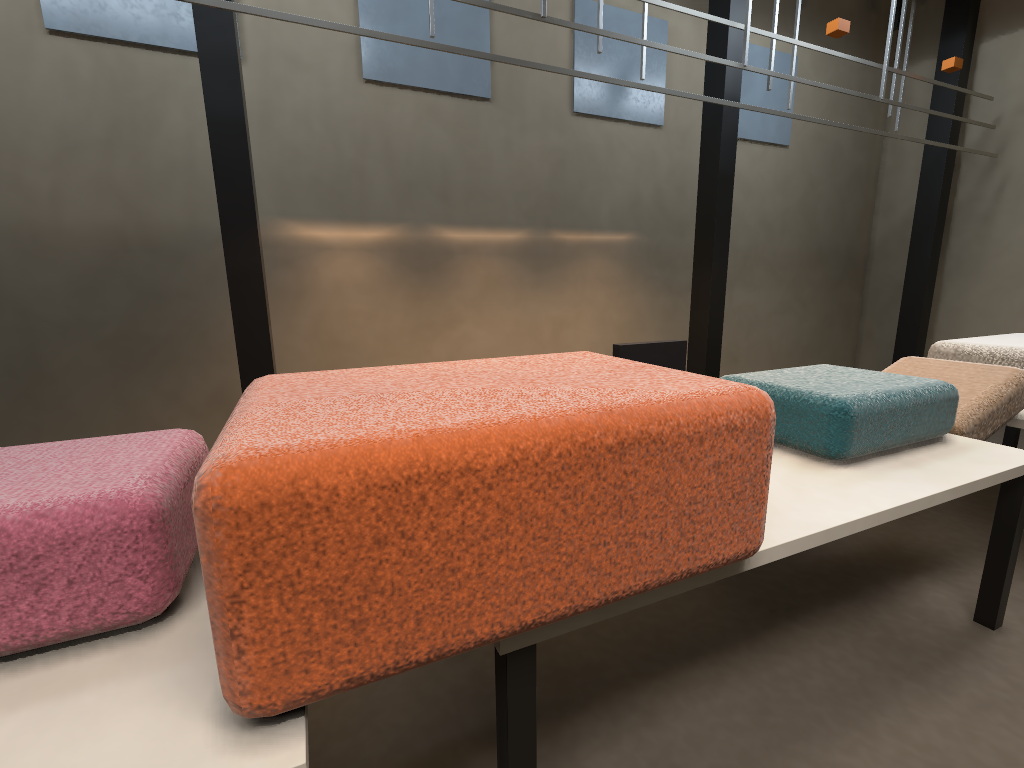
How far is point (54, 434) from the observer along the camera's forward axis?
109.67 inches

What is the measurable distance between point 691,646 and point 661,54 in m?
4.378

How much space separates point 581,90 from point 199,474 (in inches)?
160.22

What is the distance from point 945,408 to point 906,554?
90.8cm

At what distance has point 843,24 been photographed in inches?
122.32

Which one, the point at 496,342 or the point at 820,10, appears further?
the point at 820,10

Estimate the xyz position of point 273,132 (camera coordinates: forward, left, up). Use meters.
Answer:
(2.961, 1.503, 1.585)

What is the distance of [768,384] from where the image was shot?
5.672 feet

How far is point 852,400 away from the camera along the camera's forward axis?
4.903 ft

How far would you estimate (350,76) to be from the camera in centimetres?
307.7

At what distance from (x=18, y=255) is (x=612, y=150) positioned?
4009 millimetres

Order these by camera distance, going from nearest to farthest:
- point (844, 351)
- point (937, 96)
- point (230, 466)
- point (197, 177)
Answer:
point (230, 466) → point (197, 177) → point (937, 96) → point (844, 351)

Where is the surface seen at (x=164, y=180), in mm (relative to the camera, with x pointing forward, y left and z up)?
(2785, 2059, 1206)

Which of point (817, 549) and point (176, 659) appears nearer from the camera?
point (176, 659)

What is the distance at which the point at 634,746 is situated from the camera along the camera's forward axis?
4.218 ft

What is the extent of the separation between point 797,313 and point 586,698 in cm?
509.7

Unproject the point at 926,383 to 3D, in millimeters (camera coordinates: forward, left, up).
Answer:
(1695, -1496, 2)

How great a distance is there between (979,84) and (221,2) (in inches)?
251.51

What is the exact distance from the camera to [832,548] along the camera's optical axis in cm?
223.9

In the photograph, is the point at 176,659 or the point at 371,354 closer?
the point at 176,659

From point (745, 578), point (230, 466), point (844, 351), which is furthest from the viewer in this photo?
point (844, 351)

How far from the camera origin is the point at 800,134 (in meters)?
4.765

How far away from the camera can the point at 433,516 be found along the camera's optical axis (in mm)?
648
